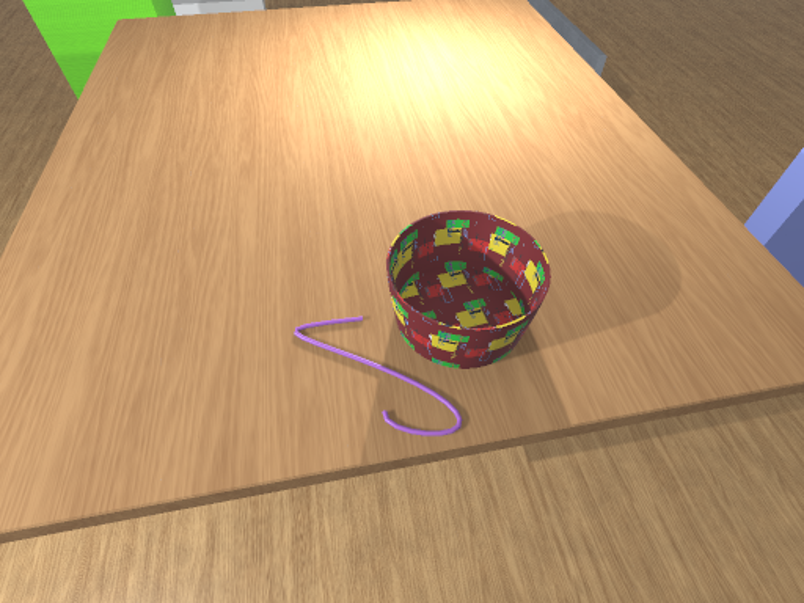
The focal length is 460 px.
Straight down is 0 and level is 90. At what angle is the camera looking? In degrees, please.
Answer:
~39°
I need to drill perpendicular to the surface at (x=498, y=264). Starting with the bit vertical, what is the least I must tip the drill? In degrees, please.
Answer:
~82°
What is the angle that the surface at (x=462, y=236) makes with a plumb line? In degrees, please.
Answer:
~6°
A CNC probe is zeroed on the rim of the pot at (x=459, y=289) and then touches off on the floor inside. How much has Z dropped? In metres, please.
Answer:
~0.084 m
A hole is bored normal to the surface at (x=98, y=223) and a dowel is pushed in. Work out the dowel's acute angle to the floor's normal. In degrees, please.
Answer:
~0°
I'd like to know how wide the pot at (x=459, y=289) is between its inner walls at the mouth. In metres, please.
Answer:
~0.168 m
